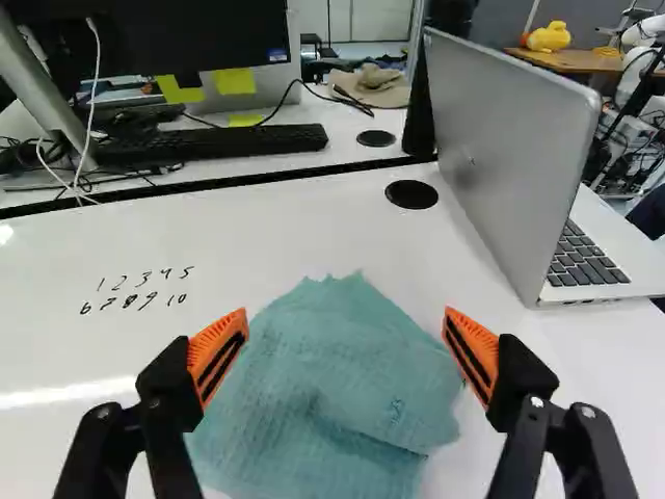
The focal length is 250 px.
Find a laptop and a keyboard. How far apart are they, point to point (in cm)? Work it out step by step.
Laptop: at (515, 124), depth ≈ 18.5 cm
Keyboard: at (160, 148), depth ≈ 45.9 cm
Difference in the image plane ≈ 48.3 cm
Depth difference = 45.9 - 18.5 = 27.4 cm
Straight-line distance = sqrt(difference in the image plane^2 + depth difference^2) = sqrt(48.3^2 + 27.4^2) = 55.5 cm
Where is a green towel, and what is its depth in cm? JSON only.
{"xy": [330, 405], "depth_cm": 17.4}
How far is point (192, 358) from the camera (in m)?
0.122
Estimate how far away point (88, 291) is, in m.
0.285
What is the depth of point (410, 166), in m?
0.483
